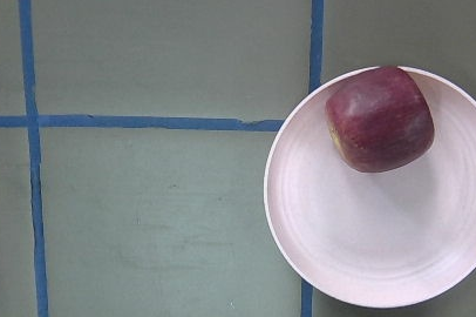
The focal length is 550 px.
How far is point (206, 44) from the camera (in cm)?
45.2
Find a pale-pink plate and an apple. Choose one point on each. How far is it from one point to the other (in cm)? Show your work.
Pale-pink plate: pixel (385, 240), depth ~ 47.3 cm
Apple: pixel (380, 123), depth ~ 38.3 cm
Gap in the image plane ~ 8.9 cm
Depth gap = 47.3 - 38.3 = 9.0 cm
Total distance = sqrt(gap in the image plane**2 + depth gap**2) = sqrt(8.9**2 + 9.0**2) = 12.7 cm
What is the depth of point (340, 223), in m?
0.471
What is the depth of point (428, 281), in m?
0.469
